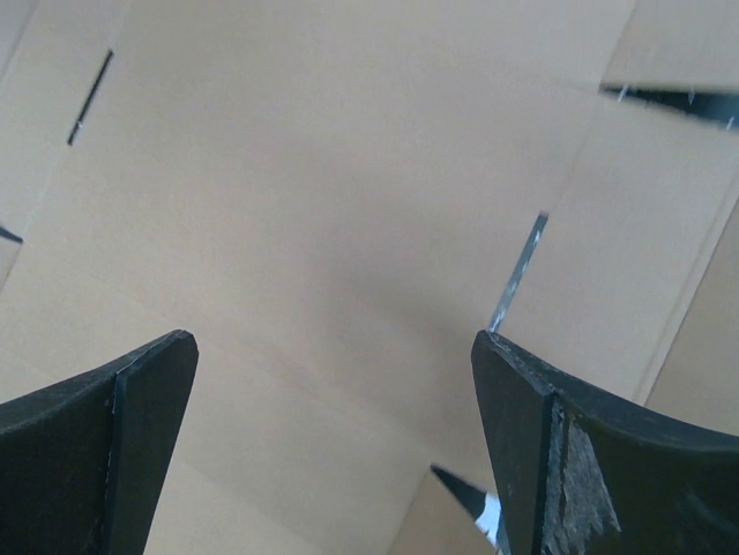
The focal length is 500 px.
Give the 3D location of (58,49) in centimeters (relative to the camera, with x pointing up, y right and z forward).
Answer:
(13.7, -18.6, 29.3)

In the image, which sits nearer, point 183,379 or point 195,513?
point 183,379

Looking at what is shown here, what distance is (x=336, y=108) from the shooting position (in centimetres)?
25.0

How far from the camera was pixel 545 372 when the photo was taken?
0.106 metres

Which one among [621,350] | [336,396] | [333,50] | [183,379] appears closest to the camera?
[183,379]

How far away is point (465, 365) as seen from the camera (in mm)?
222

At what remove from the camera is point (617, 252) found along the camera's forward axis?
215 mm

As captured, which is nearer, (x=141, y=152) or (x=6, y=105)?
(x=141, y=152)

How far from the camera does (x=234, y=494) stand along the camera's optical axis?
0.236 metres

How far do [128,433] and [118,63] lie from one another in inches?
10.00

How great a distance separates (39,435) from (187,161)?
0.213 meters

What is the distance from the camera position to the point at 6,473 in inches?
2.64

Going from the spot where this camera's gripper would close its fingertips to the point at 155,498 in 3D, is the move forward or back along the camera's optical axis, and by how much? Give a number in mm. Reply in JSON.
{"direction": "back", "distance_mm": 29}

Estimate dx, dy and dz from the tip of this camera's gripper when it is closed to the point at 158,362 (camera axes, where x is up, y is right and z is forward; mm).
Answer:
(-2, -40, -28)

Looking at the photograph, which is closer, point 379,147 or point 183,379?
point 183,379

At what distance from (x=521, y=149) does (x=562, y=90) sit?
0.106ft

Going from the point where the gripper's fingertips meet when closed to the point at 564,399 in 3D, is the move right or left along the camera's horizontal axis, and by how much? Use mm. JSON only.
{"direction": "right", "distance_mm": 47}

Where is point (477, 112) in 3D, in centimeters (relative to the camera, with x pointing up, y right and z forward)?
(7.7, 5.0, 23.5)

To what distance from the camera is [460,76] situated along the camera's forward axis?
0.239 meters

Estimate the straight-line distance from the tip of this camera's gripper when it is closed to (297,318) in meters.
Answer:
0.094

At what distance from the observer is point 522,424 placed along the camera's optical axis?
0.353ft

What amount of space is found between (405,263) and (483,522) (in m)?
0.117

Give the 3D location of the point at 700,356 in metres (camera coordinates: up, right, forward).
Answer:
(-0.032, 0.133, 0.203)

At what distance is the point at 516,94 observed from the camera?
0.763 feet

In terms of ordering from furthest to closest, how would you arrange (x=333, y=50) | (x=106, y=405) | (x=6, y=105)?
(x=6, y=105)
(x=333, y=50)
(x=106, y=405)

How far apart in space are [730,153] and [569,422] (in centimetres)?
18.7
